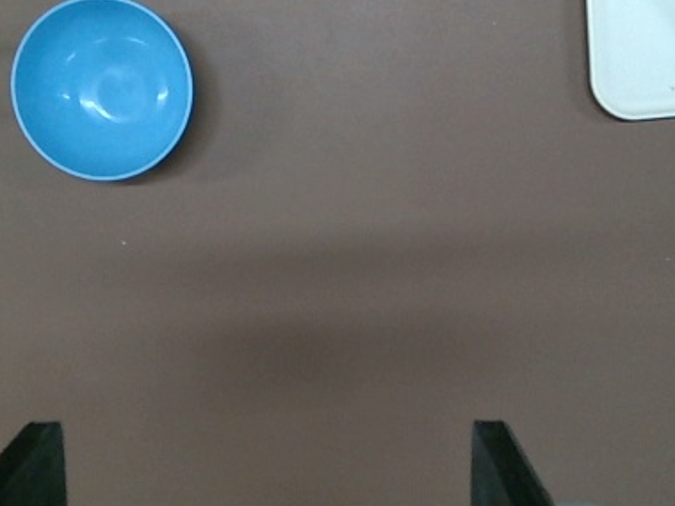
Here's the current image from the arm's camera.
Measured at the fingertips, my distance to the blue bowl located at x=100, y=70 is 17 inches.
